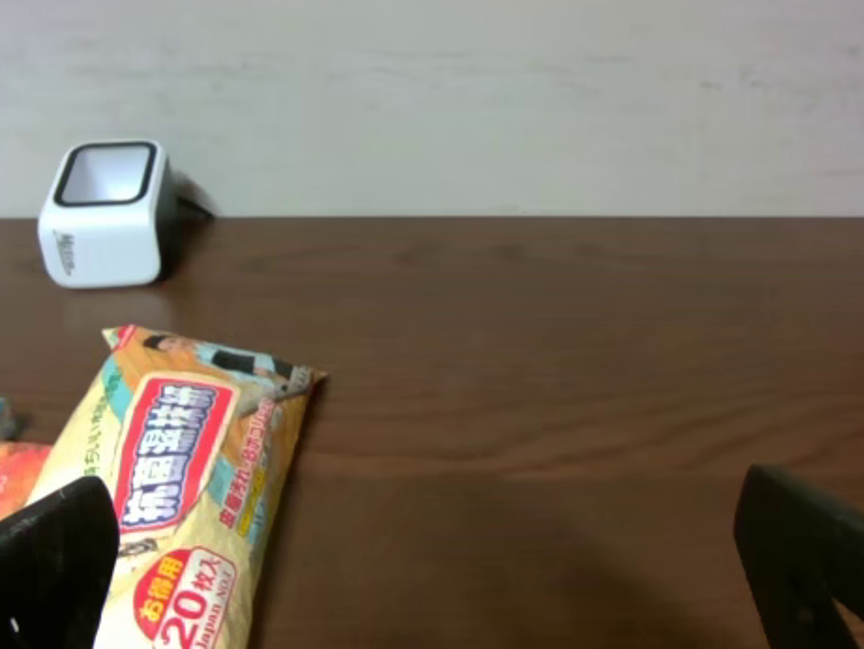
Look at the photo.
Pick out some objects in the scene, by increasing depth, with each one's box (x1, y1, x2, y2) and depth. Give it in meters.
- yellow snack bag: [30, 326, 324, 649]; 0.268 m
- white cube device: [37, 141, 176, 287]; 0.463 m

